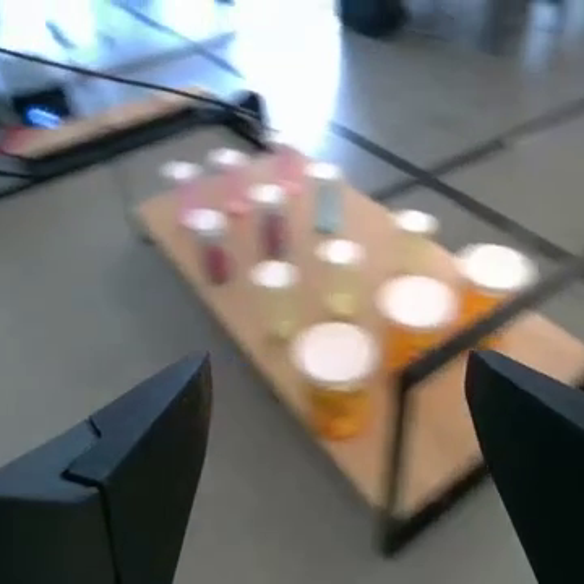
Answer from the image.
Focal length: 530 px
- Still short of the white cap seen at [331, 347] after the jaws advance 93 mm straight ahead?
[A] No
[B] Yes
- B
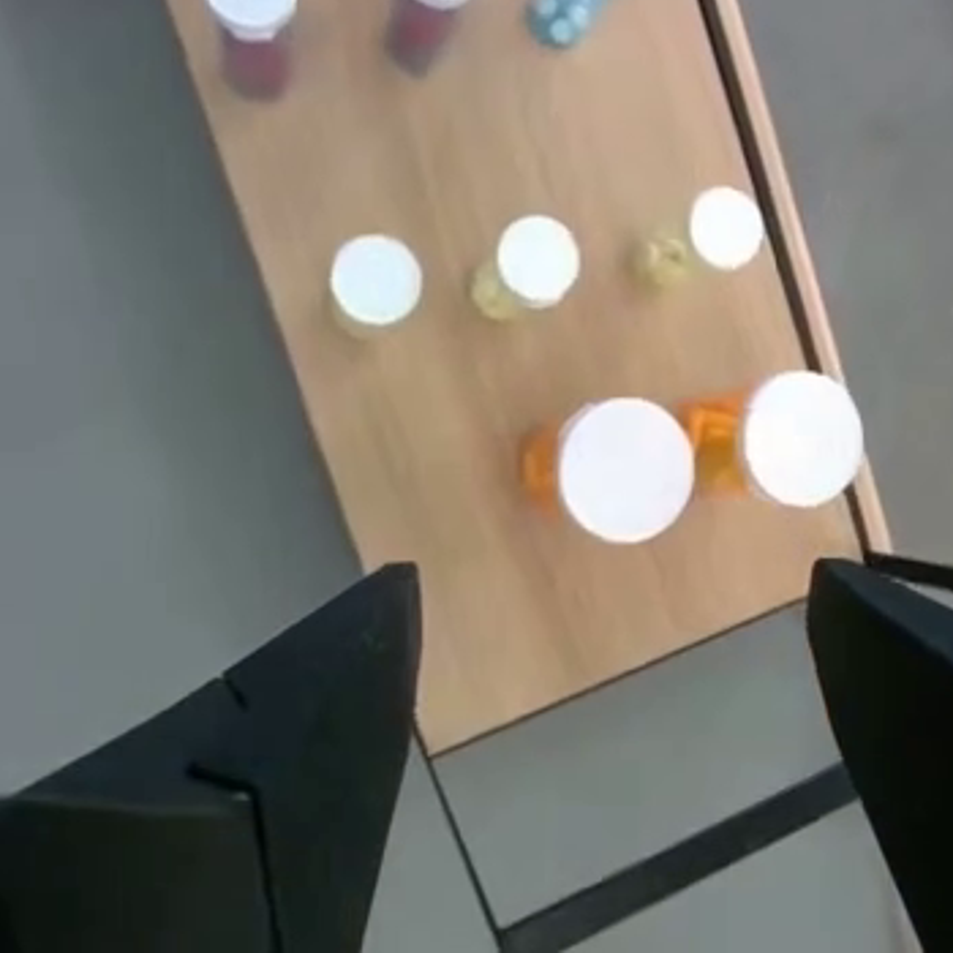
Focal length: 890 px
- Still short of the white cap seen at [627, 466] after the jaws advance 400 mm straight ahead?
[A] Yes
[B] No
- B
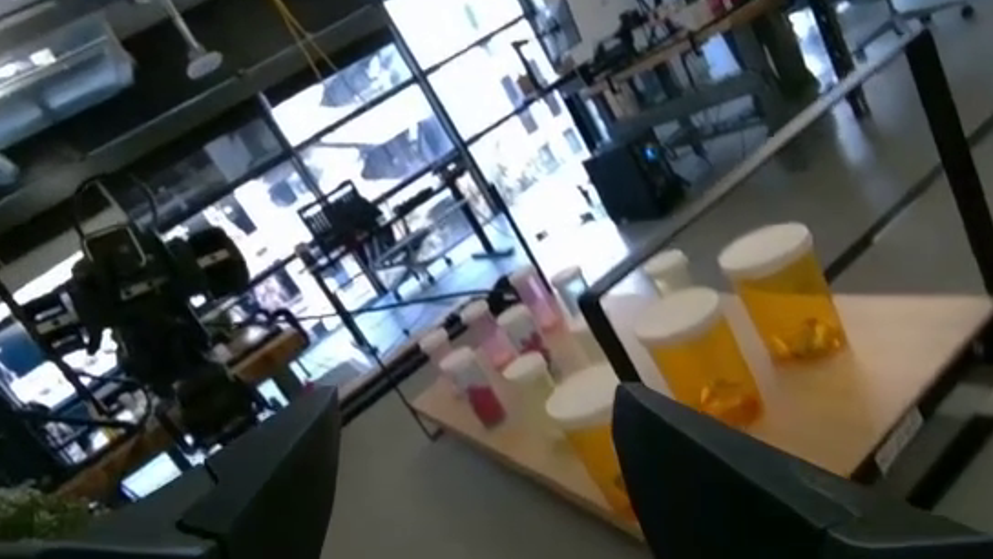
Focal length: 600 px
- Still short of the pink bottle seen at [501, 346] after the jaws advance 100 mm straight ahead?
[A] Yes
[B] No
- A
